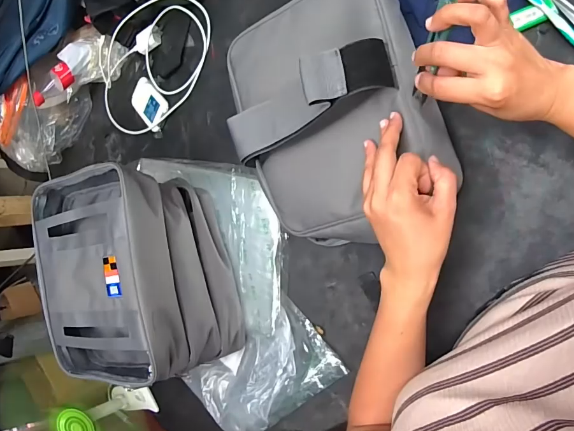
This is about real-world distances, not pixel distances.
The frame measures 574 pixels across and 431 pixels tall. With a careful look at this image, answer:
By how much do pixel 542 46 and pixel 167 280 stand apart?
1.706 feet

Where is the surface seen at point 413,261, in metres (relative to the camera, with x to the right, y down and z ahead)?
(0.103, 0.041, 0.316)

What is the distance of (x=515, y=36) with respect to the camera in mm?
229

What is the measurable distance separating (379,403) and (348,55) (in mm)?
334

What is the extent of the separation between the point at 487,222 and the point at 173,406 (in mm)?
698

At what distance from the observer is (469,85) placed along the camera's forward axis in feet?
0.79

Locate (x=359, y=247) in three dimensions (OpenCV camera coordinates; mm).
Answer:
(88, 39, 477)

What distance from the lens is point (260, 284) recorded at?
0.56m

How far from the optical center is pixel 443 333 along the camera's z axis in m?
0.43

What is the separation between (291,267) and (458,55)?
0.37 metres

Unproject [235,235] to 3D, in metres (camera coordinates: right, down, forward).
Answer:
(-0.077, 0.030, 0.581)

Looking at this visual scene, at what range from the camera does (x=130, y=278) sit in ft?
1.43

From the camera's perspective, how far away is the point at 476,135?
1.260 ft

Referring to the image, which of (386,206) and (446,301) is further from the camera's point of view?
(446,301)

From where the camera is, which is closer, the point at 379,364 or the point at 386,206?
the point at 386,206

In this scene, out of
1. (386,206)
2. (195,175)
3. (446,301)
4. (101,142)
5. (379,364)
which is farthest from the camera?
(101,142)

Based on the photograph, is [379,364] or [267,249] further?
[267,249]

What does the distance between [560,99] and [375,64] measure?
0.17 metres

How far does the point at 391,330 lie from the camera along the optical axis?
344 mm

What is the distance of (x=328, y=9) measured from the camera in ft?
1.23

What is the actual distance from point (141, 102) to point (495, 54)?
64.2cm

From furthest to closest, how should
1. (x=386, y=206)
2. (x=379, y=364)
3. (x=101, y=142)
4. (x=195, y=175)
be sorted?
(x=101, y=142)
(x=195, y=175)
(x=379, y=364)
(x=386, y=206)

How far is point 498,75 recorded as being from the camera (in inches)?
8.88
